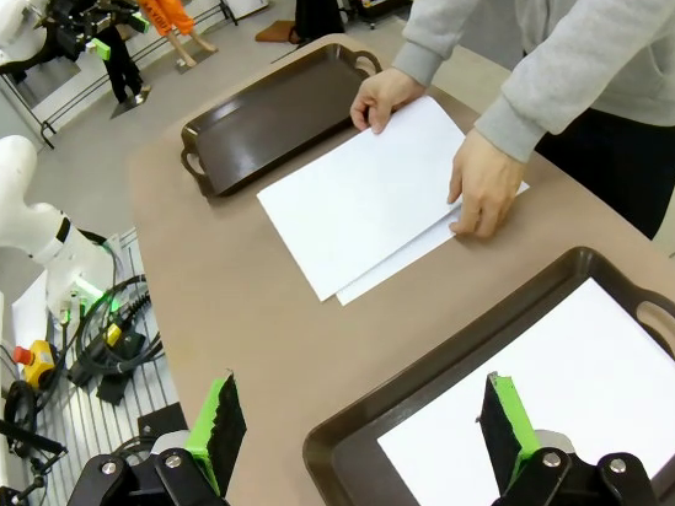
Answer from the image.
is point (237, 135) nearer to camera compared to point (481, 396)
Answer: no
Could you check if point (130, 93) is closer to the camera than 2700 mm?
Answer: no
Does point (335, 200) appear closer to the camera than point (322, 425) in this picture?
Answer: no
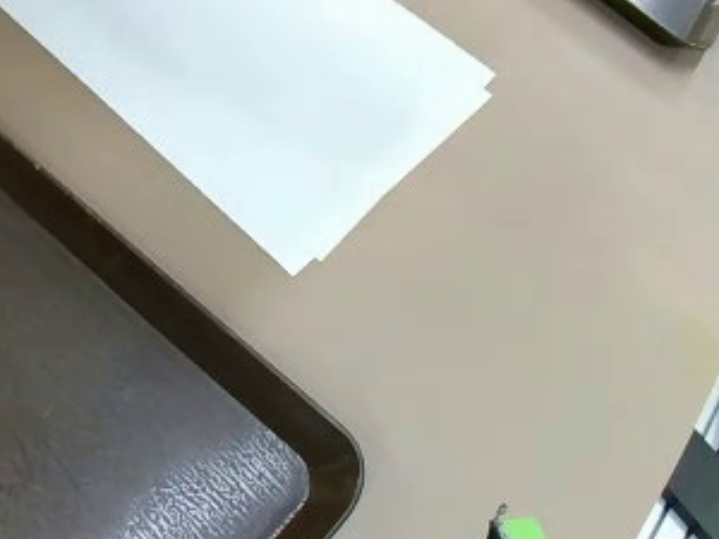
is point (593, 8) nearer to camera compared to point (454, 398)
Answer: no
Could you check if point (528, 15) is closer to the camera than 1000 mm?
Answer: yes
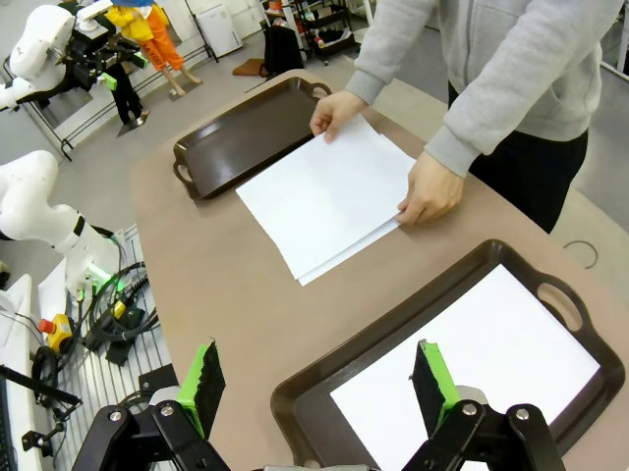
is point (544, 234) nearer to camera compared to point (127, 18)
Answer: yes
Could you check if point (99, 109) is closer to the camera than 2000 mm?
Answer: no
